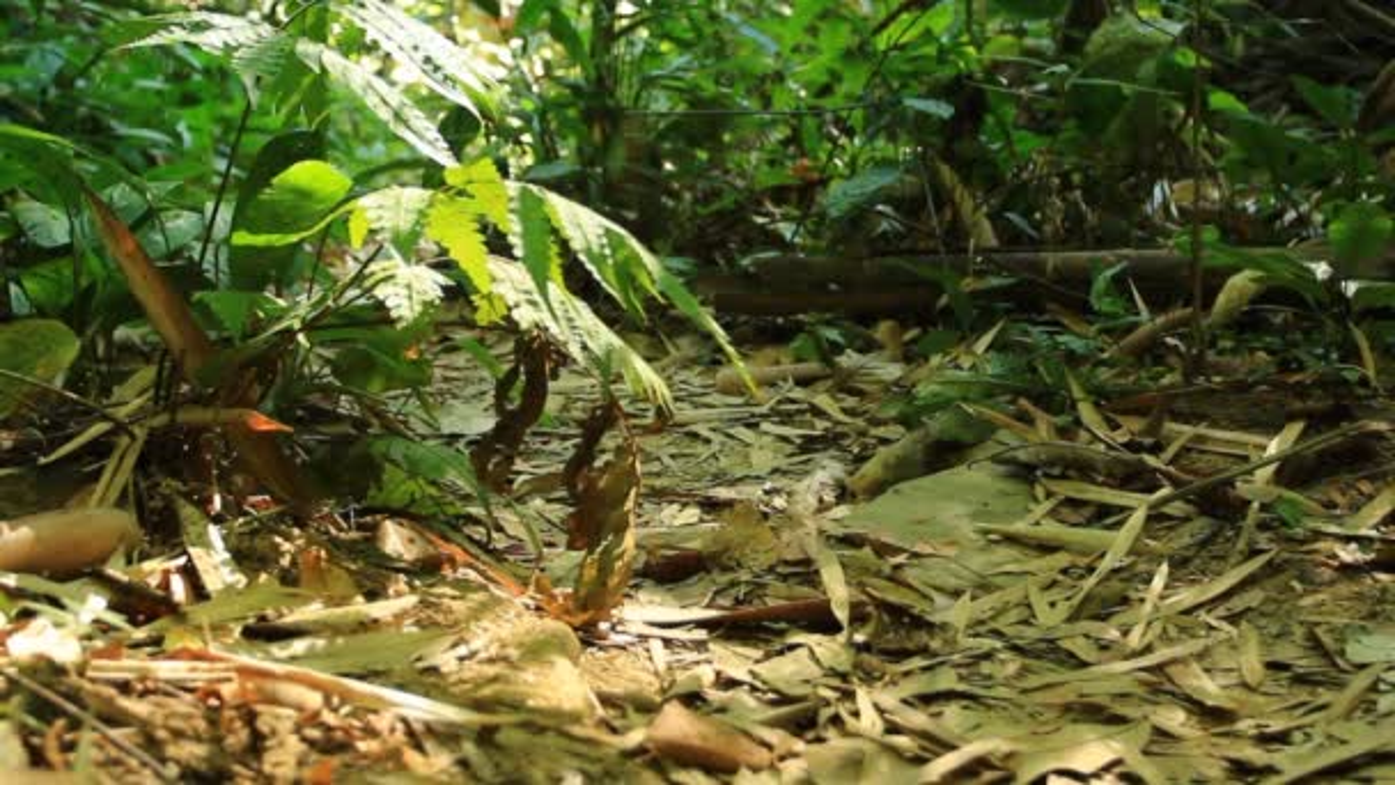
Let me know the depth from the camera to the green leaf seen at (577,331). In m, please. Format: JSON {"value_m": 1.81}
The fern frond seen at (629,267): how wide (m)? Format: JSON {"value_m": 0.05}
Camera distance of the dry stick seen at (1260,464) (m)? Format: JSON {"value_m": 2.14}
